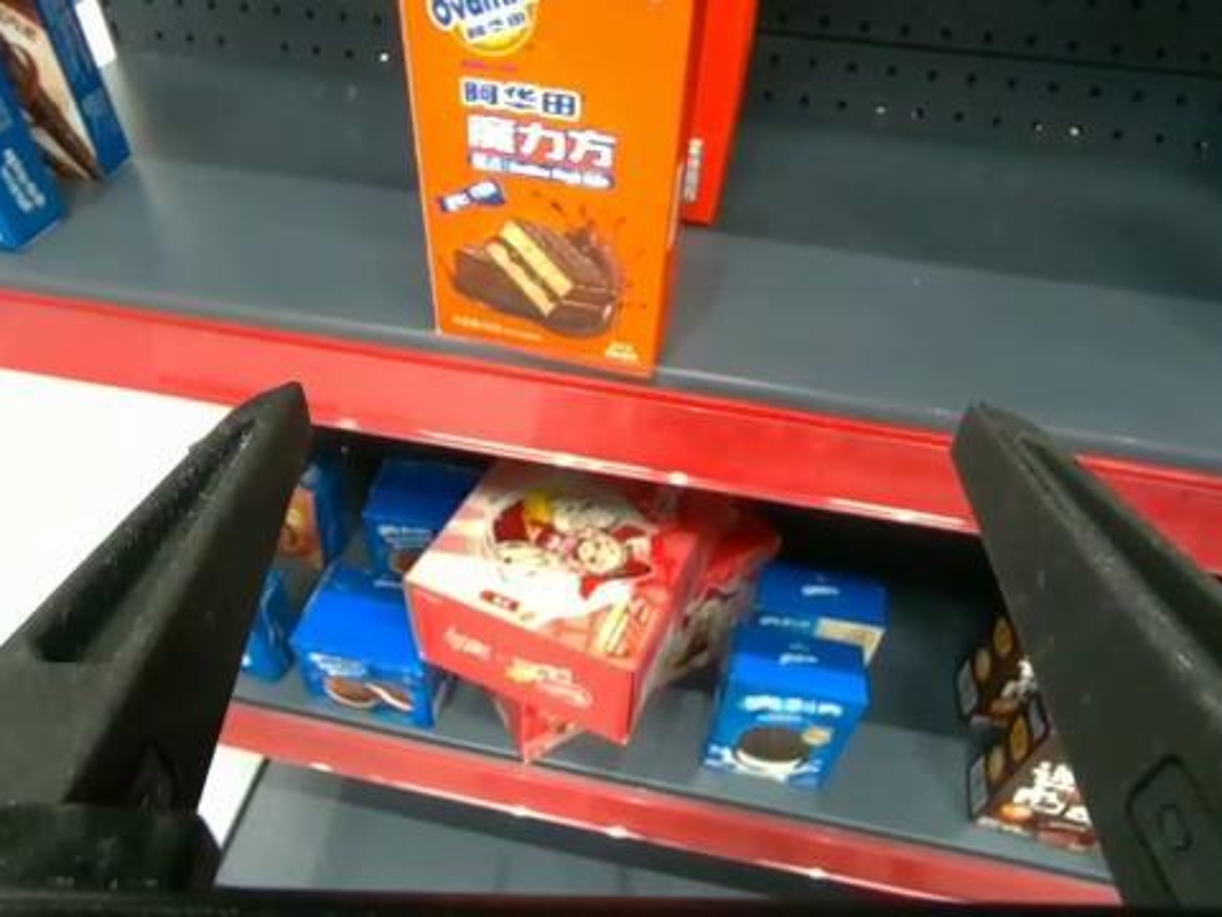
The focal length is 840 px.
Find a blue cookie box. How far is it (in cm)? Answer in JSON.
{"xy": [795, 676], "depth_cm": 59.4}
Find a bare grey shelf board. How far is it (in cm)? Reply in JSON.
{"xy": [930, 271], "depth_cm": 43.3}
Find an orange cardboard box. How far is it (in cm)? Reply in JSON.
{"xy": [546, 77], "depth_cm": 27.6}
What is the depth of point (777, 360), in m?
0.373
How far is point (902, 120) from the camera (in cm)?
54.0
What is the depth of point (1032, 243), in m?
0.459
